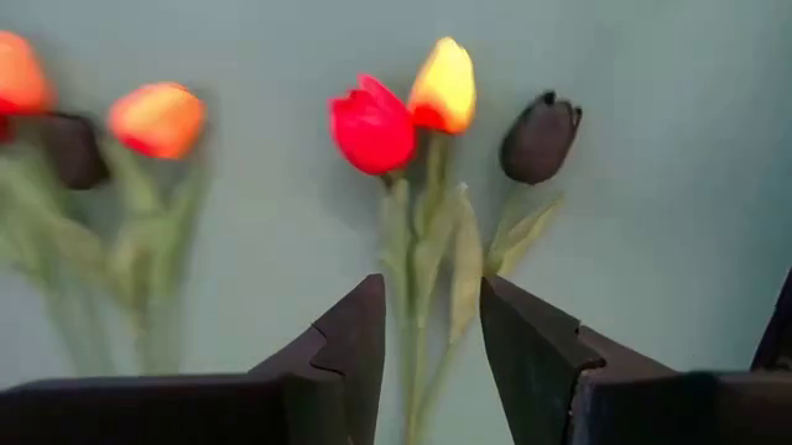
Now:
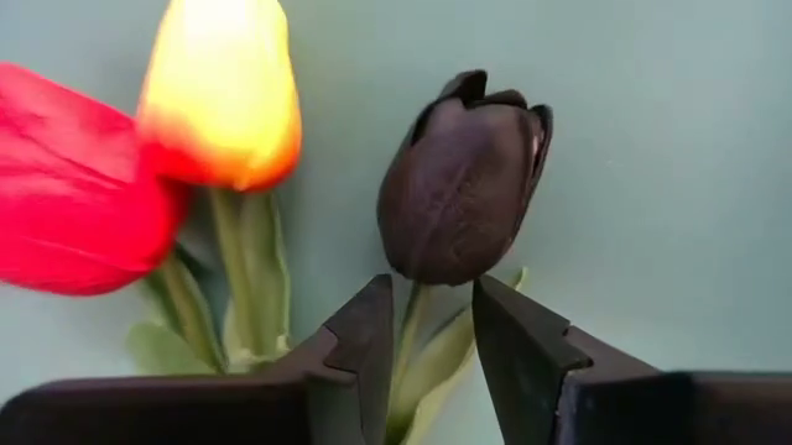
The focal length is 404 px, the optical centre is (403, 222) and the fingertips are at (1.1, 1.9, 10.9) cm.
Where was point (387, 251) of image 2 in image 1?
[503, 166]
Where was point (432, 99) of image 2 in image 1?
[533, 95]
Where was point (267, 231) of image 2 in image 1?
[444, 156]
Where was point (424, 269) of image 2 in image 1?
[520, 176]
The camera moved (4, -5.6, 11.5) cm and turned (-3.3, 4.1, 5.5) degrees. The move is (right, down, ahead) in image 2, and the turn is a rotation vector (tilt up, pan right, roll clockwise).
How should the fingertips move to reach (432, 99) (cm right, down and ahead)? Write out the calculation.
In image 1: (533, 95)
Lens distortion: small
Corrected for the turn = (533, 95) rotated by (3.3, -4.1, -5.5) degrees = (490, 61)
Parallax in x = 490 - 432 = 58 px
Pixels from centre = 490 - 403 = 87 px
Depth = (focal length · move right - pixels from centre · move ahead) / parallax = (404 · 4 - 87 · 11.5) / 58 = (1616 - 1000.5) / 58 = 615.5 / 58 = 10.6 cm
Right of the camera = (x - centre x) · depth / focal length = (432 - 403) · 10.6 / 404 = 0.8 cm
Down from the camera = (y - centre y) · depth / focal length = (99 - 222) · 10.6 / 404 = -3.2 cm
From the fingertips = (right, down, depth) - fingertips = (0.8, -3.2, 10.6) - (1.1, 1.9, 10.9) = (-0.3, -5.1, -0.3) cm
Between the fingers? no
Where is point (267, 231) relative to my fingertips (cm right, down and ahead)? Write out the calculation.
In image 1: (444, 156)
Lens distortion: small
Corrected for the turn = (444, 156) rotated by (3.3, -4.1, -5.5) degrees = (408, 130)
Parallax in x = 408 - 267 = 141 px
Pixels from centre = 408 - 403 = 5 px
Depth = (focal length · move right - pixels from centre · move ahead) / parallax = (404 · 4 - 5 · 11.5) / 141 = (1616 - 57.5) / 141 = 1558.5 / 141 = 11.1 cm
Right of the camera = (x - centre x) · depth / focal length = (267 - 403) · 11.1 / 404 = -3.7 cm
Down from the camera = (y - centre y) · depth / focal length = (231 - 222) · 11.1 / 404 = 0.2 cm
From the fingertips = (right, down, depth) - fingertips = (-3.7, 0.2, 11.1) - (1.1, 1.9, 10.9) = (-4.8, -1.7, 0.2) cm
Between the fingers? maybe
